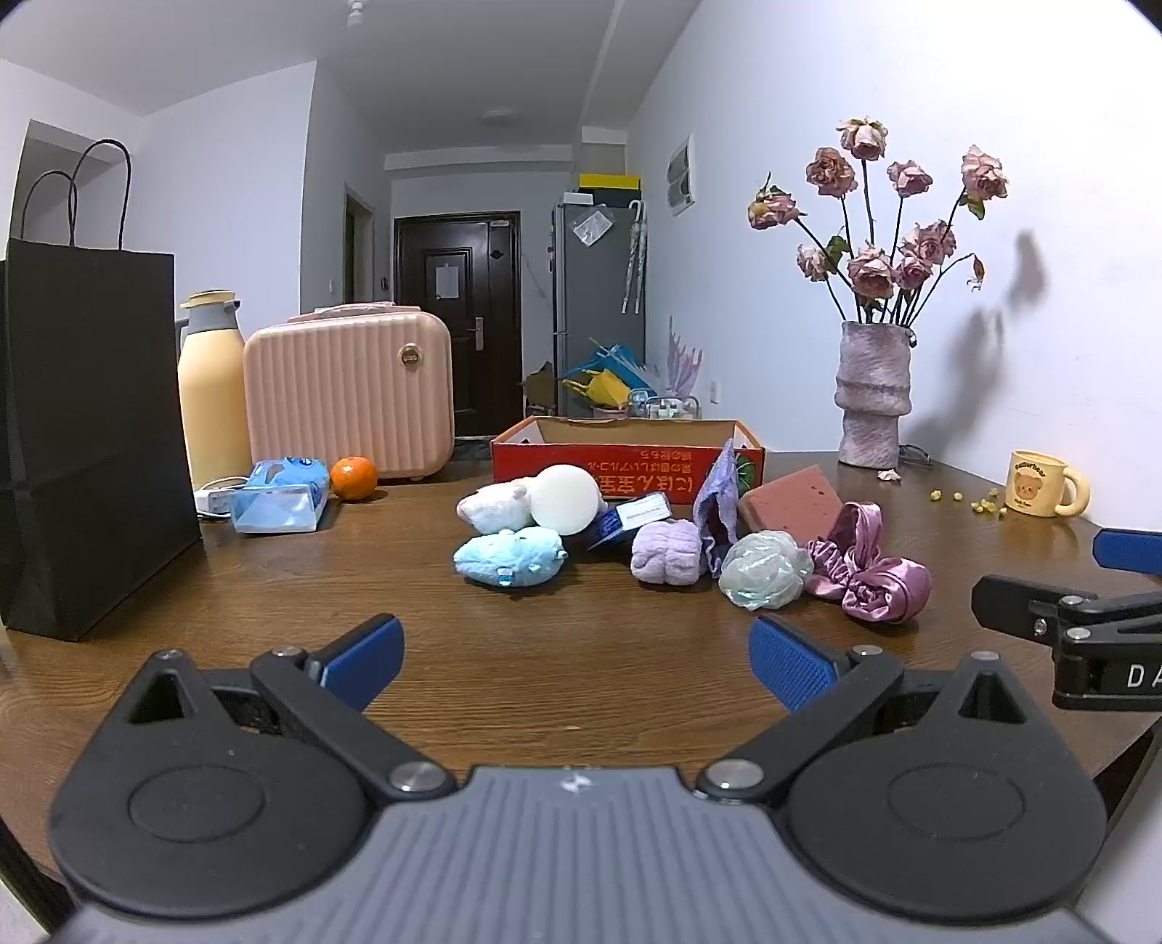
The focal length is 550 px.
> Numbering them 1 and 2 from the right in this photo, which gets number 1, the blue plush or the pink sponge block at pixel x=800, y=502?
the pink sponge block
> To carry something from the iridescent scrunchie over to the blue plush, which direction in the camera image does the arm travel, left or right?
left
> Is more or less of the iridescent scrunchie found on the photo's right half than on its left half?
more
> If the pink sponge block at pixel x=800, y=502 were knocked straight sideways toward the farther of the photo's left and right edges, which edge would it head for, left or right?
left
